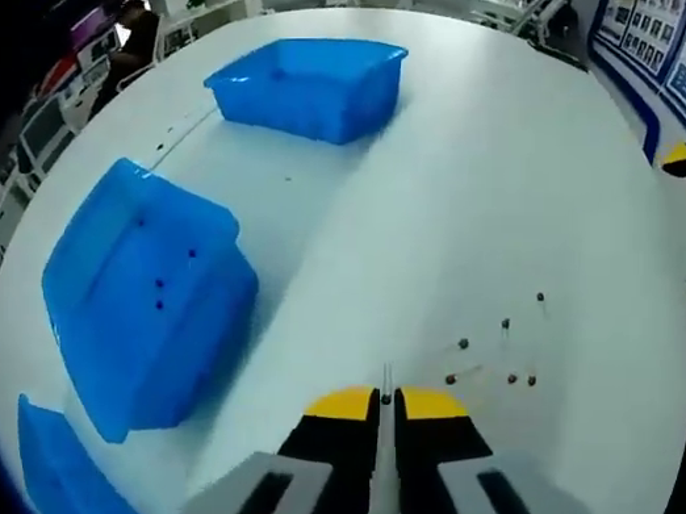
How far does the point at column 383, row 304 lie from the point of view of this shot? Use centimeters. About 14.4 centimetres
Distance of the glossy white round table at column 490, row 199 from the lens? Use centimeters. About 17.2 centimetres
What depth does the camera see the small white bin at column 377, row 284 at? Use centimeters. I can't spot any small white bin.
